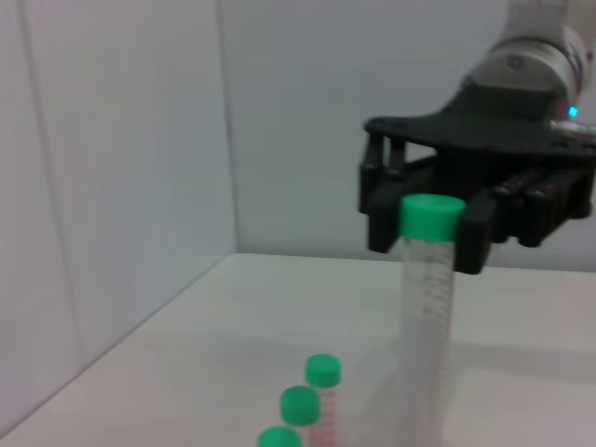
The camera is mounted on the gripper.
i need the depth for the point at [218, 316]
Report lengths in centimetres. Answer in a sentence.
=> Seen from the camera, the point at [218, 316] lies at a depth of 66.7 centimetres.
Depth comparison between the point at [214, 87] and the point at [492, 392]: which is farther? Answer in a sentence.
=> For the point at [214, 87] versus the point at [492, 392], the deeper object is the point at [214, 87].
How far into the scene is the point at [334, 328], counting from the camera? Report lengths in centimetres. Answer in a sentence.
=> Along the camera's viewing axis, the point at [334, 328] is 63.1 centimetres out.
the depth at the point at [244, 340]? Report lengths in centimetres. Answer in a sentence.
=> The camera sees the point at [244, 340] at a depth of 60.8 centimetres.
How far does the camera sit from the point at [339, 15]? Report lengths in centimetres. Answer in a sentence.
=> The distance between the lens and the point at [339, 15] is 74.2 centimetres.
